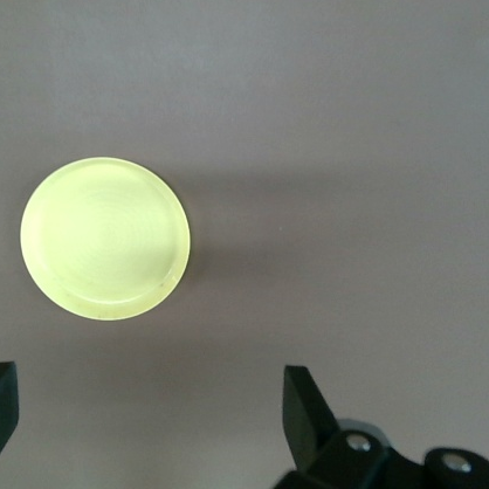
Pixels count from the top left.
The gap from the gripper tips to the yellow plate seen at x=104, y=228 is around 13.9 in.
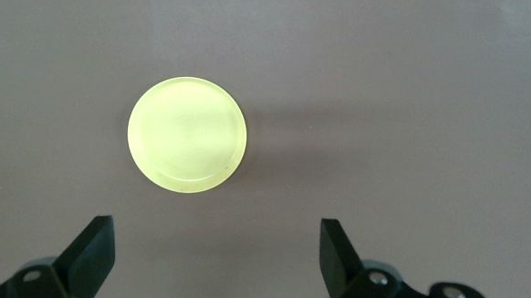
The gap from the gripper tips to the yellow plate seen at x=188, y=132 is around 15.9 in.
